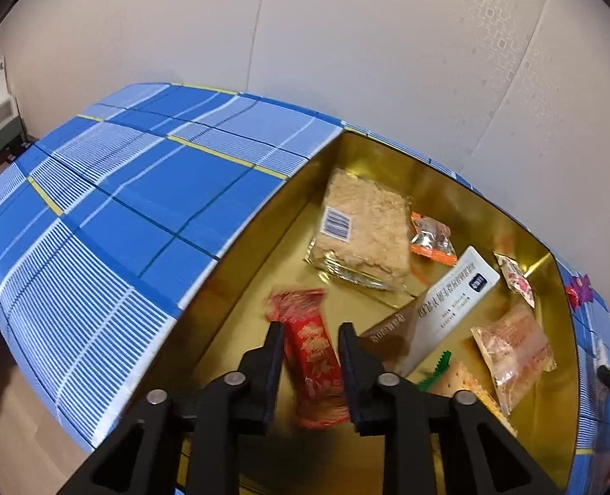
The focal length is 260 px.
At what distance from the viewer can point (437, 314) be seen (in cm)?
16.0

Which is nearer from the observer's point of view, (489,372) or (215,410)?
(215,410)

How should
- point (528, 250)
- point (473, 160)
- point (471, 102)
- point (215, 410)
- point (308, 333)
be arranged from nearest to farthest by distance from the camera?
point (215, 410), point (308, 333), point (528, 250), point (471, 102), point (473, 160)

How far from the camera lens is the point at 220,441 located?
4.9 cm

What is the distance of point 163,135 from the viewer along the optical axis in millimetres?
263

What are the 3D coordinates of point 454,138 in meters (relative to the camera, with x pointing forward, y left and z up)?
(0.321, -0.227, 0.170)

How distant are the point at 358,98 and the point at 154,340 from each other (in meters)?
0.40

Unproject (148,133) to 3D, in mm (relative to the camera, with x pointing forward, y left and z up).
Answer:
(263, 200, 149)

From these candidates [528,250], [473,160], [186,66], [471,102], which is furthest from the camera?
[186,66]

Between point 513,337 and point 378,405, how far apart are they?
0.506ft

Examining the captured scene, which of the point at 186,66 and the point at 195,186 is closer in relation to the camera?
the point at 195,186

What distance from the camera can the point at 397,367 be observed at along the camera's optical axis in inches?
5.26

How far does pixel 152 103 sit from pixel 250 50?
184 millimetres

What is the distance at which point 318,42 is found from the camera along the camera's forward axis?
0.976 feet

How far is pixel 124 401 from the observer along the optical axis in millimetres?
97

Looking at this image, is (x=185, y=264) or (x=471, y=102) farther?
(x=471, y=102)

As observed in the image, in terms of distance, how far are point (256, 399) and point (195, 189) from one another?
19.0 cm

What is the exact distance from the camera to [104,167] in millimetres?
211

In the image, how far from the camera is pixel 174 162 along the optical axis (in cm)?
23.0

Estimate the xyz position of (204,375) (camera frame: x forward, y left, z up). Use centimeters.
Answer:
(12.1, 5.6, -7.0)

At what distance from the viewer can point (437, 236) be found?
7.84 inches

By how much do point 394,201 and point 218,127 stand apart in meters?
0.23

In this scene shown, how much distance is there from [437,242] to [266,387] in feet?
0.59
